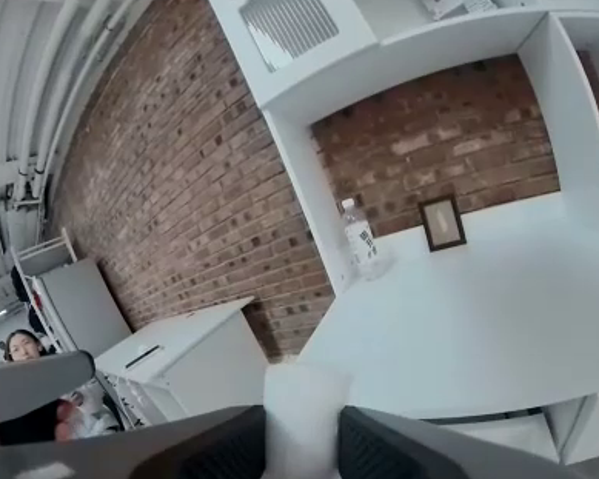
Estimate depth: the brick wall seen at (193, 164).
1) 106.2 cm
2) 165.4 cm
1) 106.2 cm

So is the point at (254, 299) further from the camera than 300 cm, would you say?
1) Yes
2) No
2) No

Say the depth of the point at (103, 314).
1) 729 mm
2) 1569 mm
2) 1569 mm

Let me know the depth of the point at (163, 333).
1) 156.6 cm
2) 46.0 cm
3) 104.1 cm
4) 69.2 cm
3) 104.1 cm

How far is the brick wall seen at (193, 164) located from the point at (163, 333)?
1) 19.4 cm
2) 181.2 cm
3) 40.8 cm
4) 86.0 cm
4) 86.0 cm

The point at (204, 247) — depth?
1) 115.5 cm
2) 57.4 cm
1) 115.5 cm

